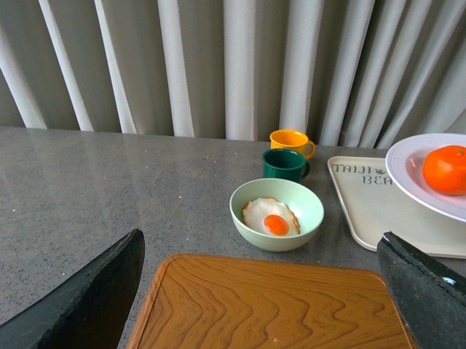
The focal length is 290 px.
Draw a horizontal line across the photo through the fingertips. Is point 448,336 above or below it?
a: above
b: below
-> b
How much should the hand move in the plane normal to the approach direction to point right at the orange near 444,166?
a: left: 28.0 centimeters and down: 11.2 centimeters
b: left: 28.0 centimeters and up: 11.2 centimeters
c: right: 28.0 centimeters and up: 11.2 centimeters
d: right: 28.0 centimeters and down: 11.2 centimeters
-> d
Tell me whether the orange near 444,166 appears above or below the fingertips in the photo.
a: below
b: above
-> b
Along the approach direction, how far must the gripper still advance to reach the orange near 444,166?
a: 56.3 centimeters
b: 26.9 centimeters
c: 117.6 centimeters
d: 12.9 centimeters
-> b
